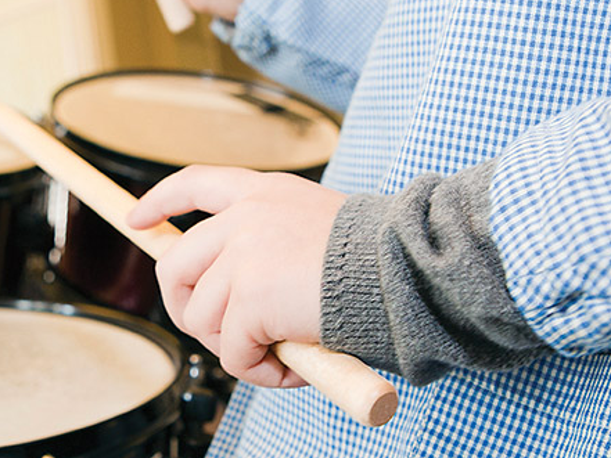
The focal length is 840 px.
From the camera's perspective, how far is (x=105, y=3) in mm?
2229

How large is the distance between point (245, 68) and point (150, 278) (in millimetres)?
1040

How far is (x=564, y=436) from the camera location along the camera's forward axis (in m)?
0.45

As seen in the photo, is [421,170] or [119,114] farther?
[119,114]

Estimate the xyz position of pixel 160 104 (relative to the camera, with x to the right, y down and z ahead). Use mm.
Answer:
(-222, -191, 1261)

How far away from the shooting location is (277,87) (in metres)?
1.39

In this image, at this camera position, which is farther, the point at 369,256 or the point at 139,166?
the point at 139,166

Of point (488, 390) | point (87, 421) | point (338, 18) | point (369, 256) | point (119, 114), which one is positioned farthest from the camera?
point (119, 114)

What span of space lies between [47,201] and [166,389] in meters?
0.66

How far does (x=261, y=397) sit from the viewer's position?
604 millimetres

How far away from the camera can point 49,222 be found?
4.04 ft

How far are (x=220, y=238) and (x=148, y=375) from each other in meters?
0.37

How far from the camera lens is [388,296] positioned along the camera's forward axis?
395 millimetres

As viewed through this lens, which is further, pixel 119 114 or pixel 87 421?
pixel 119 114

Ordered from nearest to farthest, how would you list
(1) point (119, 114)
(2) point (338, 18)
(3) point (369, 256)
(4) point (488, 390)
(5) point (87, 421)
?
1. (3) point (369, 256)
2. (4) point (488, 390)
3. (5) point (87, 421)
4. (2) point (338, 18)
5. (1) point (119, 114)

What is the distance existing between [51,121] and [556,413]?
814mm

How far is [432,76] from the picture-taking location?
0.50 m

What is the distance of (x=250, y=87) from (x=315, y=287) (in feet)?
3.26

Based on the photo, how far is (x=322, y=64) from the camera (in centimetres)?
87

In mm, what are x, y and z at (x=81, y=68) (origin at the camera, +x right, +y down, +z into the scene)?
(-623, -448, 2261)

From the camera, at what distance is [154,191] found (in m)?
0.48

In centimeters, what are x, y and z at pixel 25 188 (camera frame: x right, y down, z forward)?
(-41, -6, 118)

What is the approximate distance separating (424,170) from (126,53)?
75.3 inches
